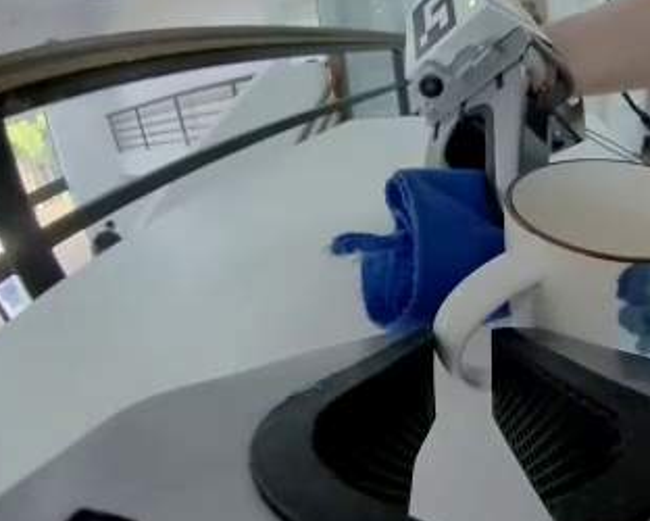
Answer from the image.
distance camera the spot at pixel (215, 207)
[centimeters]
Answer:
about 48.0 cm
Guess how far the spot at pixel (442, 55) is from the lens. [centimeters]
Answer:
about 16.3 cm
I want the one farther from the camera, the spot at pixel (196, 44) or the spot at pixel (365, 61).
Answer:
the spot at pixel (365, 61)
